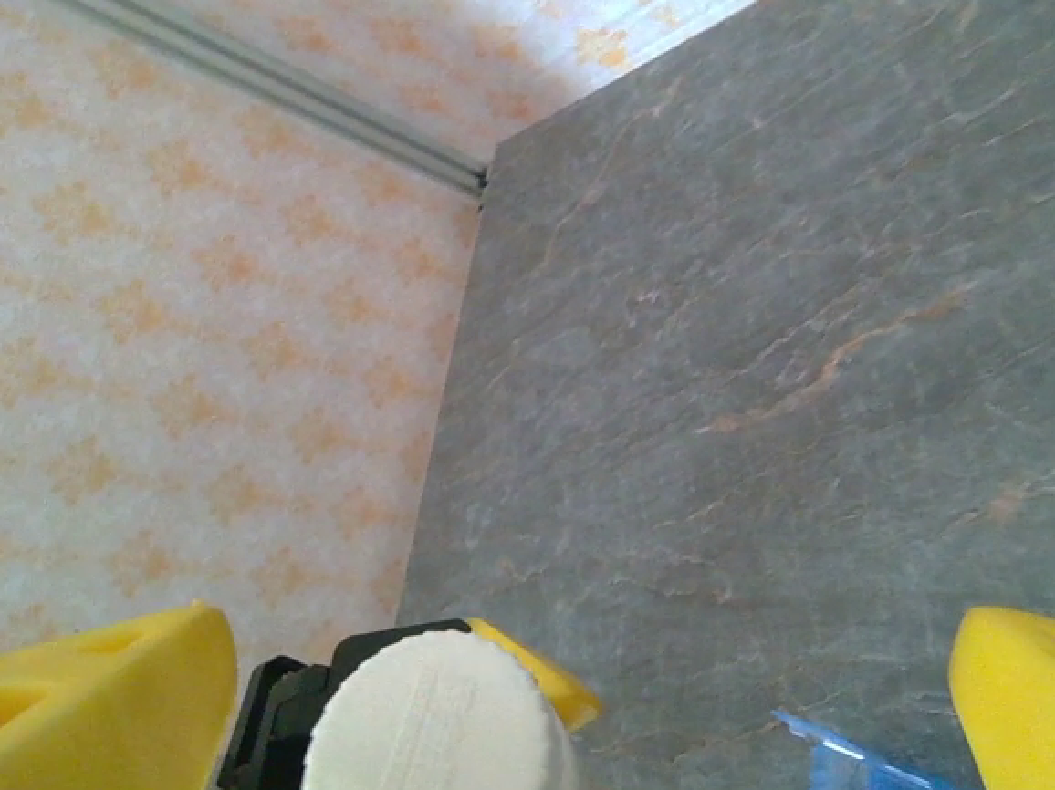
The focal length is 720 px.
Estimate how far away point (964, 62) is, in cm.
37.5
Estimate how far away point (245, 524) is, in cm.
68.9
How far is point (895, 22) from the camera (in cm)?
41.6
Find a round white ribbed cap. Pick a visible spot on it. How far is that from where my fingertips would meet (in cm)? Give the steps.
Where the fingertips would meet: at (594, 641), depth ≈ 9.3 cm
Round white ribbed cap: at (440, 727), depth ≈ 11.8 cm
Forward = object depth - fingertip depth = 11.8 - 9.3 = 2.5 cm
Right of the fingertips ≈ -2.5 cm
Down from the fingertips ≈ 2.4 cm
Total distance = √(forward² + right² + down²) = √(2.5² + (-2.5)² + 2.4²) = 4.3 cm
